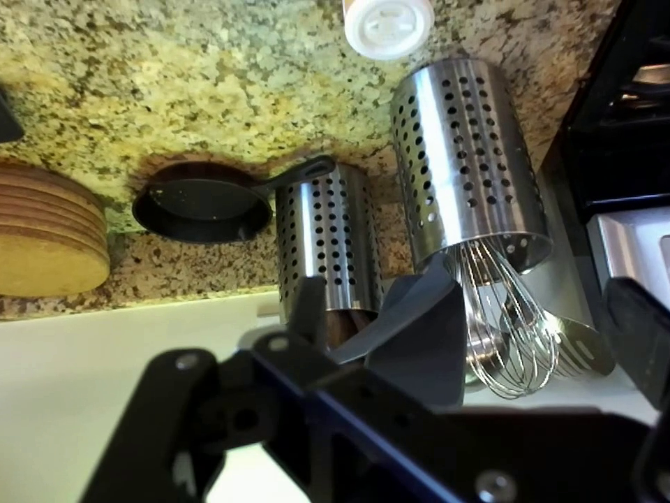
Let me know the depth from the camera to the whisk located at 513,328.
48.6 centimeters
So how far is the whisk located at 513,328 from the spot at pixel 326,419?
43.5 centimeters
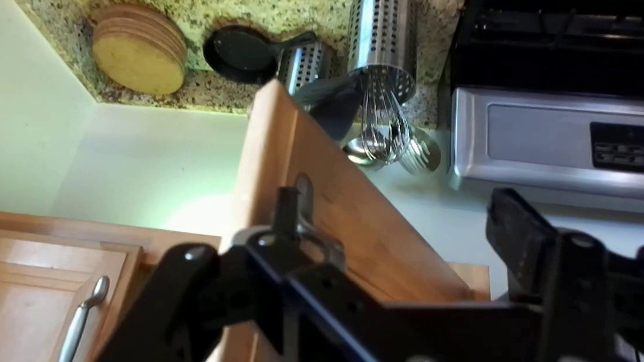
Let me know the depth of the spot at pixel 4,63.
72.4 centimeters
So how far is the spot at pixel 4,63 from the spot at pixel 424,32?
74.3 centimeters
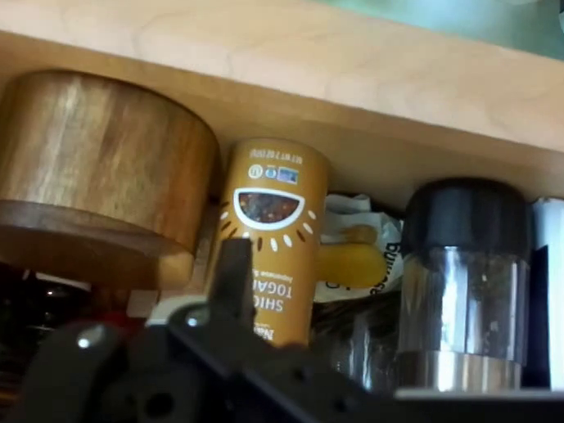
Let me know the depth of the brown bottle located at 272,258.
25.1 centimeters
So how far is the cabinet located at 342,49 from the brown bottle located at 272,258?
8.9 centimeters
